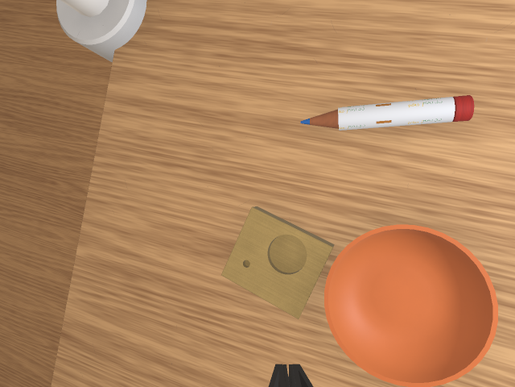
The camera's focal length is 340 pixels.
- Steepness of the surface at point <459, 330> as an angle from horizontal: 42 deg
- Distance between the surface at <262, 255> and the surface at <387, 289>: 9.8 cm
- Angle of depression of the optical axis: 74 deg
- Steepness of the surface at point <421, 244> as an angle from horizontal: 43 deg
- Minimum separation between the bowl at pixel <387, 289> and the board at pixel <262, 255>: 0.8 cm
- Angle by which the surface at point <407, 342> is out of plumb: 66 deg
